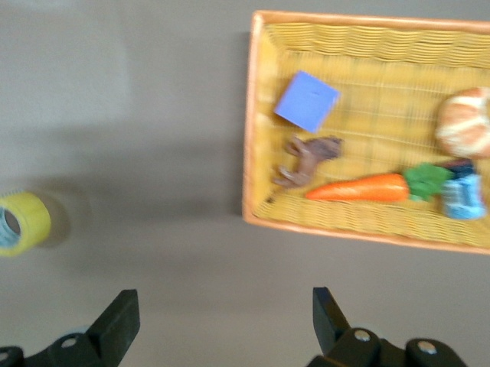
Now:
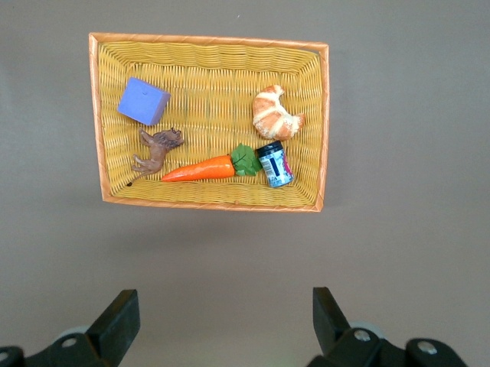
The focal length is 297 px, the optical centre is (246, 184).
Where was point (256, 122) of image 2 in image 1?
[447, 136]
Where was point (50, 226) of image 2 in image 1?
[166, 237]
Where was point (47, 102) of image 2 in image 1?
[176, 93]
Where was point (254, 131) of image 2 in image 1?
[433, 144]
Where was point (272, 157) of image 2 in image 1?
[462, 182]
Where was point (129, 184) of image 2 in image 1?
[269, 200]
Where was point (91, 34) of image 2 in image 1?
[257, 13]
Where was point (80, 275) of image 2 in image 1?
[194, 293]
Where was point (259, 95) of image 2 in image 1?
[456, 100]
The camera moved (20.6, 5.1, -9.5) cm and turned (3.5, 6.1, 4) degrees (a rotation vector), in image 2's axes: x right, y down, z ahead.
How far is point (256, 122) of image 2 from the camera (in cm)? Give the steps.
Match in image 1: (447, 136)
Lens distortion: small
With the camera's turn undone = (447, 136) rotated by (-3.5, -6.1, -4) degrees = (399, 145)
Disparity in x = 399 - 256 = 143 px
Pixels from centre = 399 - 246 = 153 px
Depth = (focal length * move right - pixels from centre * move ahead) / disparity = (297 * 20.6 - 153 * (-9.5)) / 143 = (6118.2 - (-1453.5)) / 143 = 7571.7 / 143 = 52.9 cm
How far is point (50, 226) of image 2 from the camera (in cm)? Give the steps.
Match in image 1: (166, 237)
Lens distortion: small
With the camera's turn undone = (166, 237) rotated by (-3.5, -6.1, -4) degrees = (134, 265)
Disparity in x = 134 - 50 = 84 px
Pixels from centre = 134 - 246 = -112 px
Depth = (focal length * move right - pixels from centre * move ahead) / disparity = (297 * 20.6 - (-112) * (-9.5)) / 84 = (6118.2 - 1064) / 84 = 5054.2 / 84 = 60.2 cm
